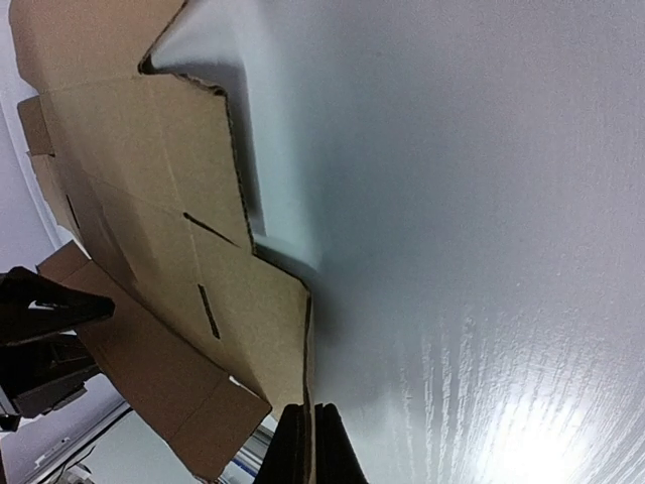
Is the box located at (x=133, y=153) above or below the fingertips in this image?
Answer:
Above
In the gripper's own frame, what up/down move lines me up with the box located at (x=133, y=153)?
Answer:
6.7 centimeters up
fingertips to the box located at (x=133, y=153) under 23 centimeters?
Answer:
Yes
